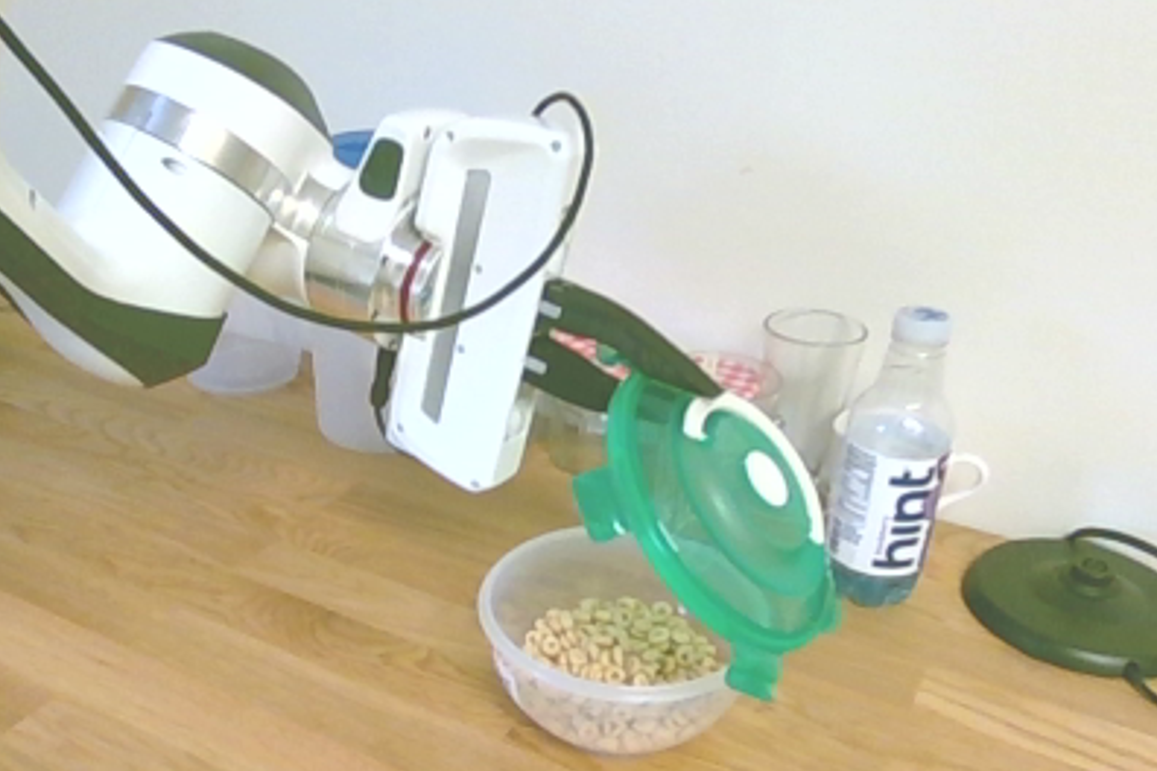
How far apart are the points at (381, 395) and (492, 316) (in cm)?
10.3
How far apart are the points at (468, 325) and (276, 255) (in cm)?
11.6
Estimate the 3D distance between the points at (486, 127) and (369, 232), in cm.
8.2
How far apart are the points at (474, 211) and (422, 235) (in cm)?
3.3
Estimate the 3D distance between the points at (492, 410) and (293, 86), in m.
0.191
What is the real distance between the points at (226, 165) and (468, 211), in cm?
12.1
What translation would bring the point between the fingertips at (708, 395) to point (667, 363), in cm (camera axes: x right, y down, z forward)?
-2.1, -1.5, -0.6
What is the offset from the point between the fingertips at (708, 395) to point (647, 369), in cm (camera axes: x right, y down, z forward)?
-3.0, -1.3, 0.1
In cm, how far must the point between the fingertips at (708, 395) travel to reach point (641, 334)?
4.5
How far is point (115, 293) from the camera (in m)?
0.517
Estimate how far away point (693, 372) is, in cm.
54.4
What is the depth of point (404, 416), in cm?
63.4
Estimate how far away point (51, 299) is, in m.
0.491
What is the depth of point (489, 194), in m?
0.558
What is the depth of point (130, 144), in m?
0.530
